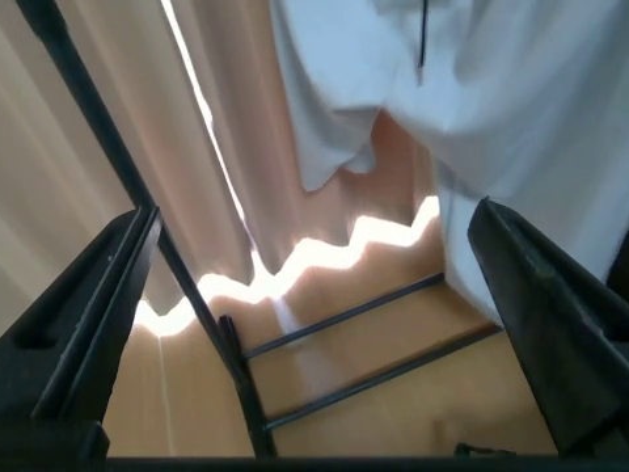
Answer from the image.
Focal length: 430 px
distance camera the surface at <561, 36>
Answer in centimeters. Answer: 34.1 centimeters
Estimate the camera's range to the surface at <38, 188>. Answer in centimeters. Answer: 62.7 centimeters
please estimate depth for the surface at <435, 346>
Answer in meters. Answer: 0.883 meters
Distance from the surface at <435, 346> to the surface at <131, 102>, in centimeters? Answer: 71.8 centimeters
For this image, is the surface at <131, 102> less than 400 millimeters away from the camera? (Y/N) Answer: N
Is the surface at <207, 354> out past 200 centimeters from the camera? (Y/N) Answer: N
